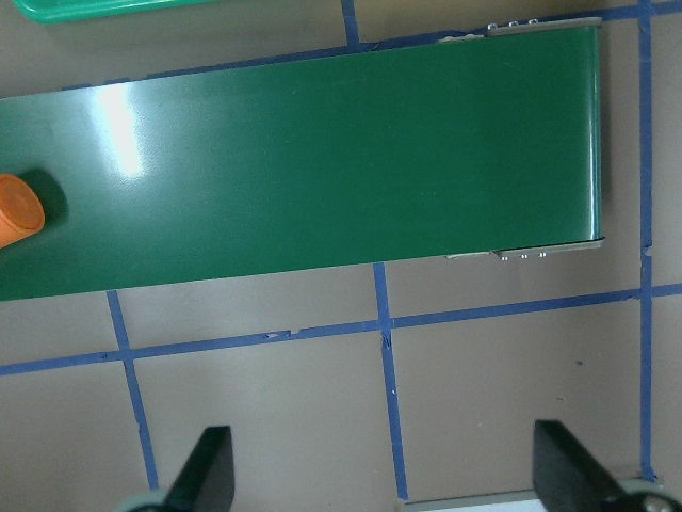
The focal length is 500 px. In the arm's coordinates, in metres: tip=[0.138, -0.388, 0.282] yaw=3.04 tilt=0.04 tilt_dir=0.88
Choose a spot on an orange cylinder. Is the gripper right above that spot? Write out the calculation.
Orange cylinder: pixel (22, 216)
Spot straight below the gripper: (363, 274)
Error right in the picture ≈ -0.244 m
Error up in the picture ≈ 0.065 m
Picture right, in the arm's axes = (cos(yaw), sin(yaw)) = (cos(3.04), sin(3.04)) = (-0.995, 0.101)
Picture up, in the arm's axes = (-sin(yaw), cos(yaw)) = (-0.101, -0.995)
Move = error right × picture right + error up × picture up = -0.244 × (-0.995, 0.101) + 0.065 × (-0.101, -0.995) = (0.236, -0.089) m
New position = tip + move = (0.138, -0.388) + (0.236, -0.089) = (0.374, -0.477) m
Length of the move = √(0.236² + (-0.089)²) = 0.252 m
Lined up (within 0.02 m)? 0.252 ≥ 0.02, so no
